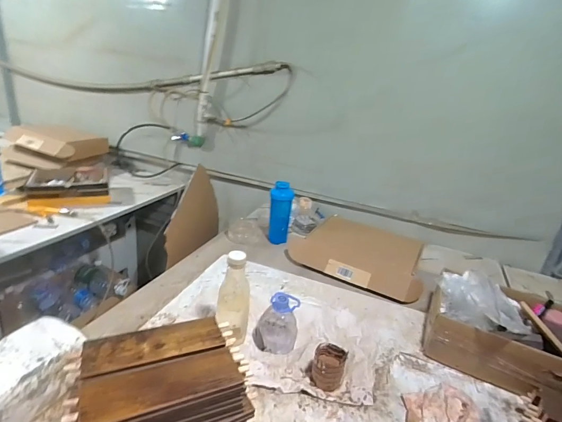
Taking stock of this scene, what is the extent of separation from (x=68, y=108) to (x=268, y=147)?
1.396 m

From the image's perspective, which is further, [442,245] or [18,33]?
[18,33]

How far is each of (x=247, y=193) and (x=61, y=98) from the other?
1400 mm

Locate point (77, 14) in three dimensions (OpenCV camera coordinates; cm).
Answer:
(-111.6, -108.1, 191.8)

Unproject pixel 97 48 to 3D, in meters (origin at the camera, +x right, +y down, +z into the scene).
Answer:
(-1.040, -0.922, 1.983)

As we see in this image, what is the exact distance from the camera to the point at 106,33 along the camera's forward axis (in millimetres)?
1937

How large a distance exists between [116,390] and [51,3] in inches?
91.76

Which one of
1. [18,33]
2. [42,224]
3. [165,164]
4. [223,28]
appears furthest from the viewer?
[18,33]

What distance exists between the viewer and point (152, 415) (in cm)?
39.9

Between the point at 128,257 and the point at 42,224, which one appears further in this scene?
the point at 128,257

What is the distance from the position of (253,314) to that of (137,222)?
1367 millimetres

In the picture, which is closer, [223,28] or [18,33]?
[223,28]

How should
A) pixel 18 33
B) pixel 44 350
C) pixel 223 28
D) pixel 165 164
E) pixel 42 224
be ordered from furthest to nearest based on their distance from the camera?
pixel 18 33 → pixel 165 164 → pixel 223 28 → pixel 42 224 → pixel 44 350

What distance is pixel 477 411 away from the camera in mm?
709

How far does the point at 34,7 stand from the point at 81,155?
3.202ft

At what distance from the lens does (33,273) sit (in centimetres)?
157.2

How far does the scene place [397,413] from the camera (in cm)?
68.8

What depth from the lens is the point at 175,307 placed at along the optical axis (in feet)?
3.031

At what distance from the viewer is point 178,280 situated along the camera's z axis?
1.043 metres

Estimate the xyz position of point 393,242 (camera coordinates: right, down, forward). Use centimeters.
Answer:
(38.4, 10.8, 119.6)

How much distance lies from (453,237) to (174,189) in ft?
4.415

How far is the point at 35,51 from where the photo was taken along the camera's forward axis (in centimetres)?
209.8

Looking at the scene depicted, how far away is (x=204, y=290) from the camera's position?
998 mm
